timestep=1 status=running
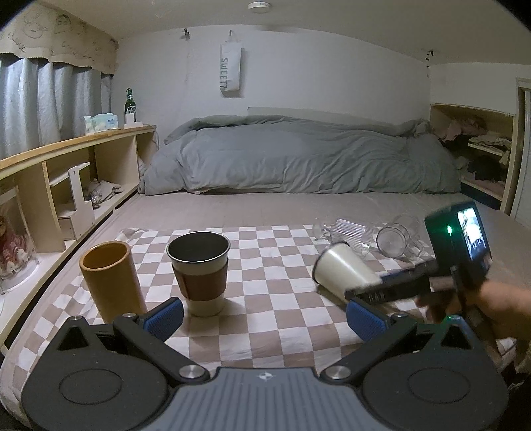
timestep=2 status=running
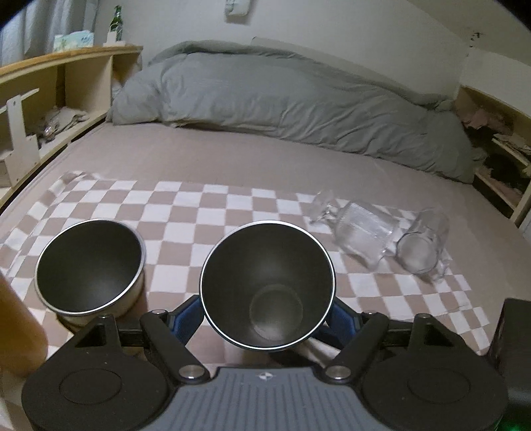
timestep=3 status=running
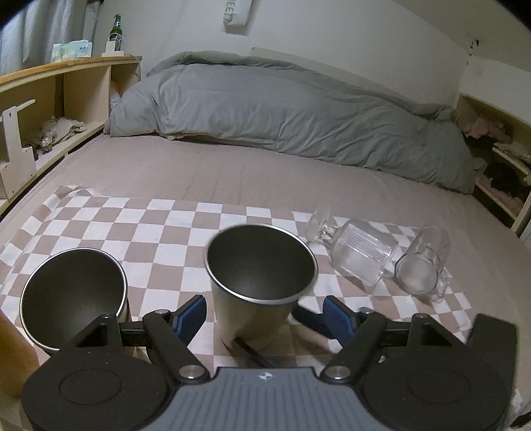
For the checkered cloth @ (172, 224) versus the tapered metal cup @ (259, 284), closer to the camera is the tapered metal cup.
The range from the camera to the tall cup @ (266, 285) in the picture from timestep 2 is 0.169 m.
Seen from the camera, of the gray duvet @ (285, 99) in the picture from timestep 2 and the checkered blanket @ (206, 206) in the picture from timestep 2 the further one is the gray duvet.
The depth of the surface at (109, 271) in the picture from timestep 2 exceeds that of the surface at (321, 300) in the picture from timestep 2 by 0.021 m.
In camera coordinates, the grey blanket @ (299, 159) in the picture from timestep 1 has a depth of 1.148 m.
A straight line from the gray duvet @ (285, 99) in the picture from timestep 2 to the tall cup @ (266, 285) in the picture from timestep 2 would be 0.895 m long.
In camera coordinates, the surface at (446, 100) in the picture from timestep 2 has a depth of 1.092 m.
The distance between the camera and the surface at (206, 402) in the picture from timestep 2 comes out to 0.049 m.
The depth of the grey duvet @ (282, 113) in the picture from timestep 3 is 0.853 m.
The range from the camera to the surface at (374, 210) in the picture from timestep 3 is 0.689 m.
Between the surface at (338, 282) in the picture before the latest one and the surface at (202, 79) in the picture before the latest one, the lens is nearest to the surface at (338, 282) in the picture before the latest one.
